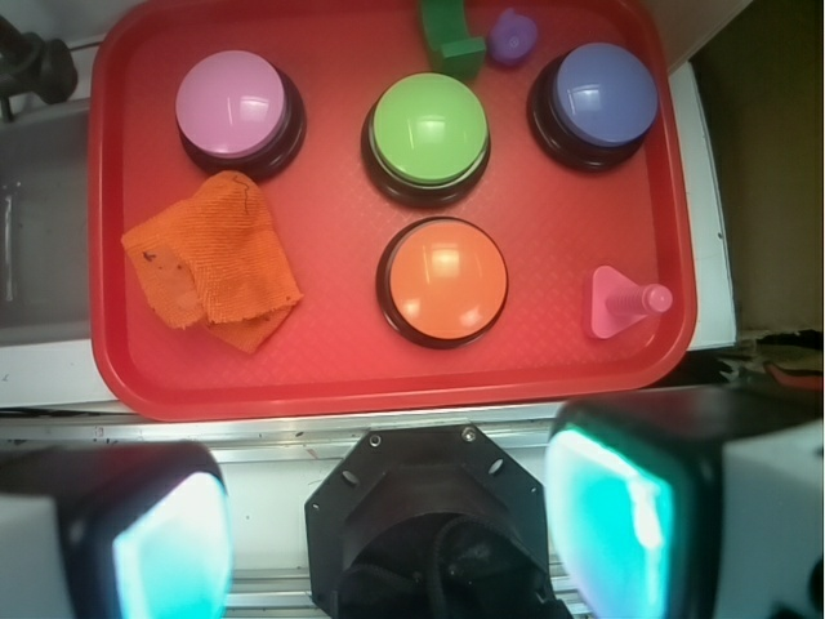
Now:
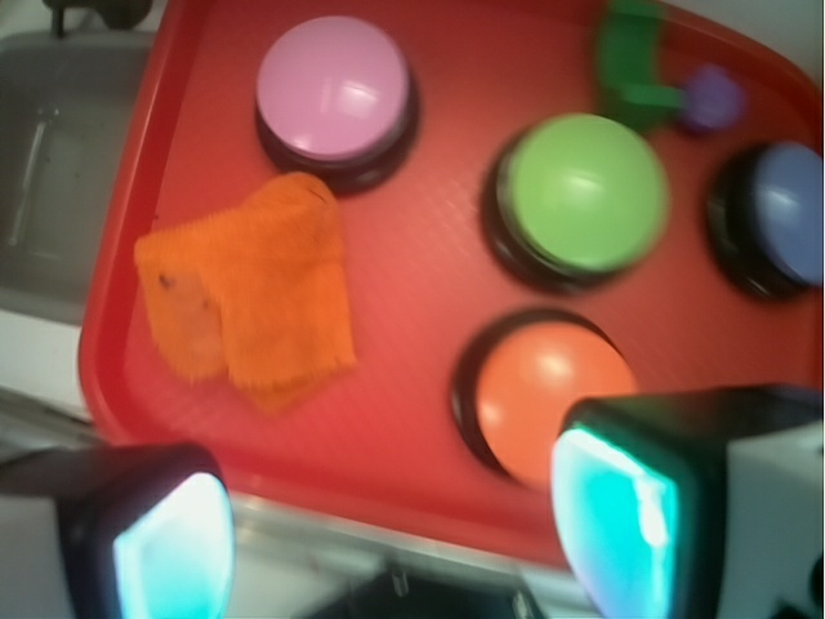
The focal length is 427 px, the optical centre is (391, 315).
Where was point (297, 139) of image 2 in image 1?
[217, 148]
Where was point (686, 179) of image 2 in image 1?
[512, 101]
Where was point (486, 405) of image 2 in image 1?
[404, 299]
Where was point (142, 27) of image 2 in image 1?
[75, 97]
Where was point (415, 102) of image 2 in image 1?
[295, 98]
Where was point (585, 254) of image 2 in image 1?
[445, 172]
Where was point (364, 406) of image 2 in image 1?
[318, 330]
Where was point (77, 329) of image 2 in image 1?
[85, 338]
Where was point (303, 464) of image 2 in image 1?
[285, 386]
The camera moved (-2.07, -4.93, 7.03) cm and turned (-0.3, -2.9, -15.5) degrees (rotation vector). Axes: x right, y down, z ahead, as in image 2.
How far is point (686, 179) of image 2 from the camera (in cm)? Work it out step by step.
Same point in image 1: (512, 101)
Lens distortion: too large to triangulate
Depth ≈ 21.7 cm
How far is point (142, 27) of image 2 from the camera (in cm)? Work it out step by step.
Same point in image 1: (75, 97)
Lens distortion: too large to triangulate
Depth ≈ 23.8 cm
